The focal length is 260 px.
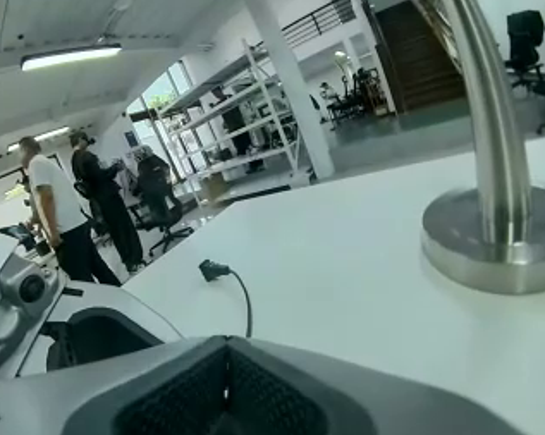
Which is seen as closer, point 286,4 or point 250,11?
point 250,11

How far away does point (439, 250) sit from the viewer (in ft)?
0.707

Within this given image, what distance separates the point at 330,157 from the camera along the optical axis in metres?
3.601

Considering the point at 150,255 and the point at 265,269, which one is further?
the point at 150,255

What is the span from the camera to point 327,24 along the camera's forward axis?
435.0 cm

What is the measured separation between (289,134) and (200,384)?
3599 millimetres

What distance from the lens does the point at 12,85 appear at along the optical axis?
2.079 metres

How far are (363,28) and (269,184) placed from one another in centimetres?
362.3

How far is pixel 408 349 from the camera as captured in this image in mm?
162

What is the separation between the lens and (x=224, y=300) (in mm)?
293

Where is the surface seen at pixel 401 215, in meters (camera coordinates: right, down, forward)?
(0.167, -0.002, 0.328)

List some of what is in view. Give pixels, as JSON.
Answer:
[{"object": "lamp", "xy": [506, 232]}]

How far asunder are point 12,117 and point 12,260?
4935mm

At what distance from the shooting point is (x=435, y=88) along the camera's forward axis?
3.918 metres

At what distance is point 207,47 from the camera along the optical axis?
417.2 cm

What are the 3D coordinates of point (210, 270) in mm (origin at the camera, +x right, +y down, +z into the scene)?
(-81, 71, 334)

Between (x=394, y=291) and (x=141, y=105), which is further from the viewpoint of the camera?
(x=141, y=105)

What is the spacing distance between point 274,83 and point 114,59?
236.5 centimetres
